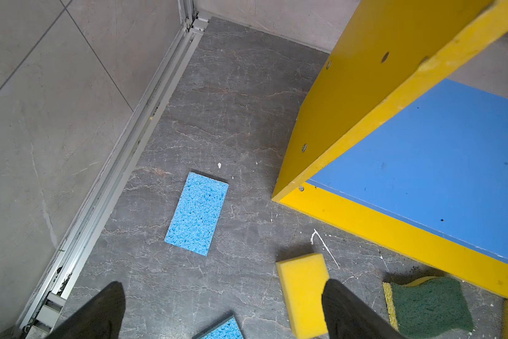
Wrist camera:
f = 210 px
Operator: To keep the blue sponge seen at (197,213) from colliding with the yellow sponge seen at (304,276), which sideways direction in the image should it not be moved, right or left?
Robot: Right
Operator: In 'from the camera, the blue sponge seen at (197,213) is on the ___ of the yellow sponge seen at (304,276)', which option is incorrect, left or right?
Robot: Right
